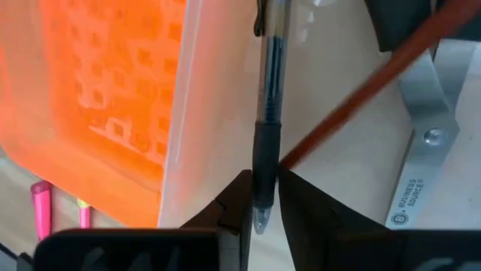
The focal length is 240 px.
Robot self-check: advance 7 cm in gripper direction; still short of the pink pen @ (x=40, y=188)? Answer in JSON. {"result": true}
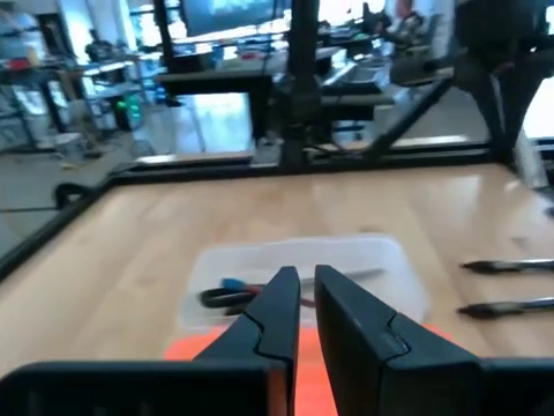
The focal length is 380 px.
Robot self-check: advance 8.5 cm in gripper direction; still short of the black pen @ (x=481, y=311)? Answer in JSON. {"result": true}
